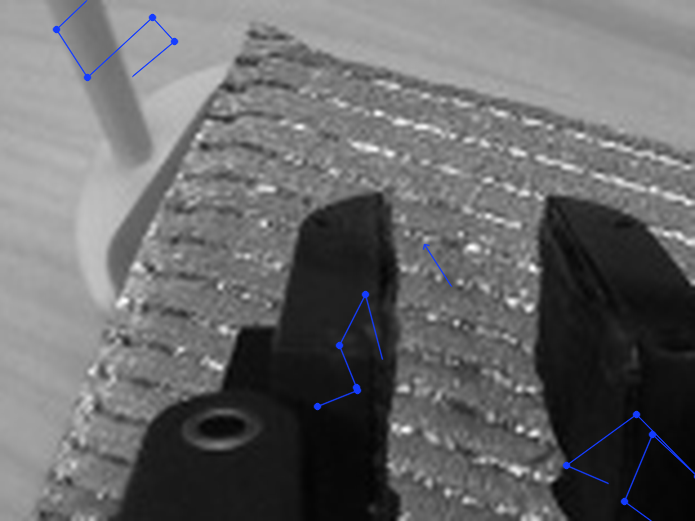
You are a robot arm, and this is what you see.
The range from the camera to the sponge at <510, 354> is 14.7 cm.
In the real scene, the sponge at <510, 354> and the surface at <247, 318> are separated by 4.1 cm, point to point.
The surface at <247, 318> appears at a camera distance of 15.3 cm.
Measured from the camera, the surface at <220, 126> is 17.0 cm away.
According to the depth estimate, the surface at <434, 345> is 14.7 cm from the camera.
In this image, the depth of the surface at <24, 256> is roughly 20.2 cm.
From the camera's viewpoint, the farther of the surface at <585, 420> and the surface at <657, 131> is the surface at <657, 131>.
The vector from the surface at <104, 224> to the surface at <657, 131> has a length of 11.9 cm.
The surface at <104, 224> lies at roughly 17.5 cm from the camera.
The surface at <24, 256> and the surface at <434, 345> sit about 9.8 cm from each other.
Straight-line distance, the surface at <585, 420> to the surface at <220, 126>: 10.2 cm.
